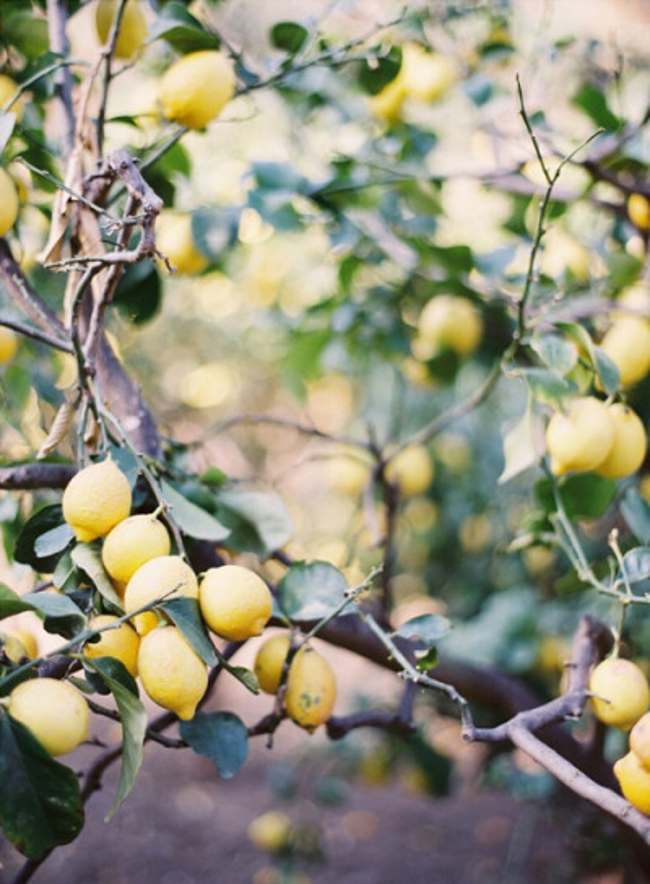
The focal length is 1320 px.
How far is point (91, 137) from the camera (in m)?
1.36
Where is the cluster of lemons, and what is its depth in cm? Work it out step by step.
Pixel: (151, 631)
Opposite edges: (64, 517), (330, 712)
Size in pixels = sqrt((330 - 64)^2 + (712 - 517)^2) = 330 px
Actual size ≈ 28.5 cm
Depth = focal length * actual size / size in pixels = 1320 * 28.5 / 330 = 114.0 cm
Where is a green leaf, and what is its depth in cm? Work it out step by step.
Pixel: (129, 720)
Opposite edges: (114, 814), (116, 660)
Size in pixels = sqrt((116 - 114)^2 + (814 - 660)^2) = 154 px
Actual size ≈ 12.5 cm
Depth = focal length * actual size / size in pixels = 1320 * 12.5 / 154 = 107.1 cm
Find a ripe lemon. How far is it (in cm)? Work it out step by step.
Pixel: (173, 671)
Opposite edges: (155, 629), (192, 717)
Size in pixels = sqrt((192 - 155)^2 + (717 - 629)^2) = 95 px
Actual size ≈ 7.9 cm
Depth = focal length * actual size / size in pixels = 1320 * 7.9 / 95 = 109.8 cm
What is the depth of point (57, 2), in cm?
145.9
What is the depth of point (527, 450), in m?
1.47
